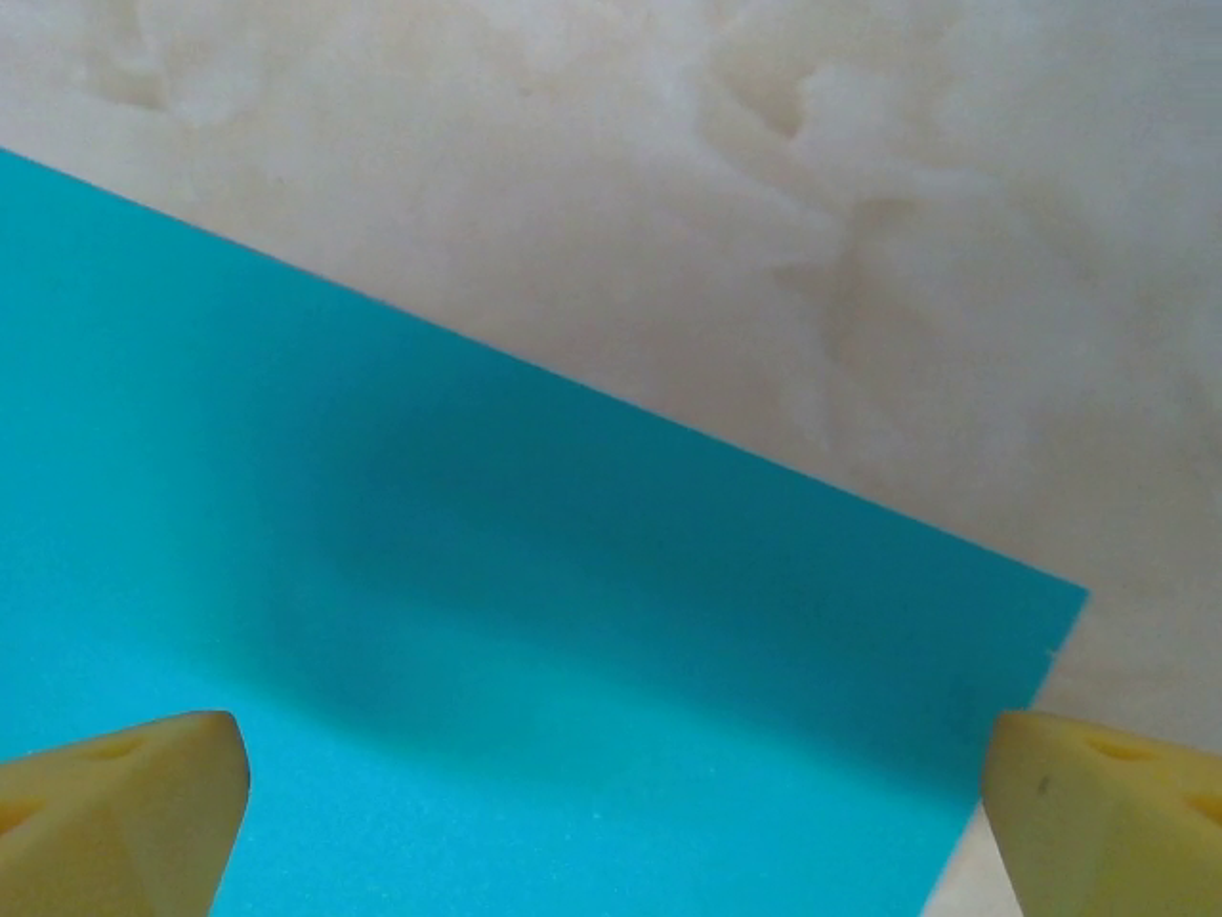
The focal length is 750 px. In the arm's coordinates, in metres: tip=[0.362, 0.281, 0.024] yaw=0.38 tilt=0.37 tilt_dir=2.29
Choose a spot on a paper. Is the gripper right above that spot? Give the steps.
Paper: at (478, 652)
Going straight down, the gripper lands at: (628, 705)
Offset right in the image ≈ -0.022 m
Offset up in the image ≈ 0.007 m
Image right, in the arm's axes = (cos(yaw), sin(yaw)) = (cos(0.38), sin(0.38)) = (0.929, 0.371)
Image up, in the arm's axes = (-sin(yaw), cos(yaw)) = (-0.371, 0.929)
Move = offset right × image right + offset up × image up = -0.022 × (0.929, 0.371) + 0.007 × (-0.371, 0.929) = (-0.023, -0.002) m
Goal = tip + move = (0.362, 0.281) + (-0.023, -0.002) = (0.339, 0.279) m
Length of the move = √((-0.023)² + (-0.002)²) = 0.023 m
Lined up (within 0.02 m)? 0.023 ≥ 0.02, so no
